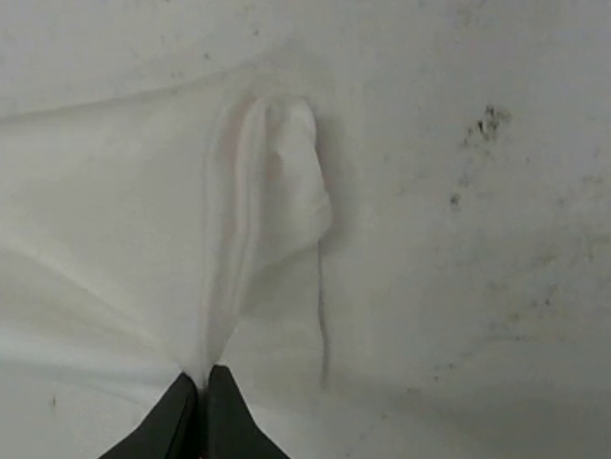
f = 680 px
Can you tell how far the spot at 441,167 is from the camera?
approximately 167 mm
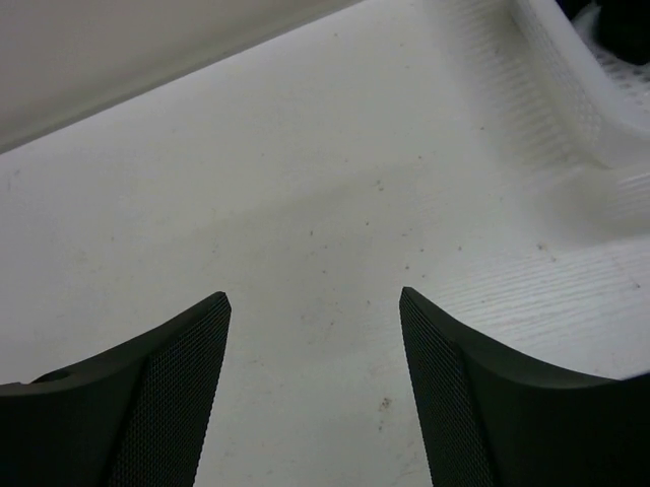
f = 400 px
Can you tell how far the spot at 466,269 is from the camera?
approximately 323 mm
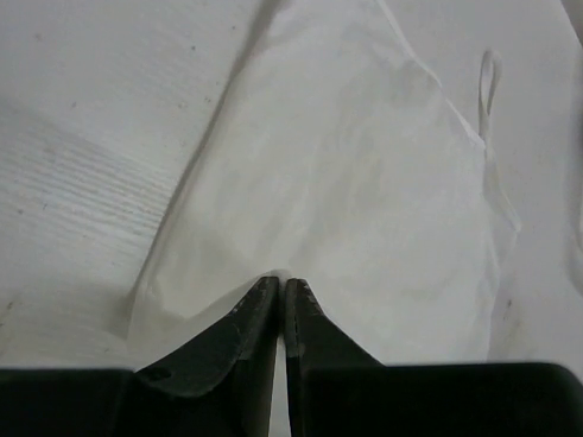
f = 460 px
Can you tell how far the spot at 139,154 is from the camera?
approximately 198 mm
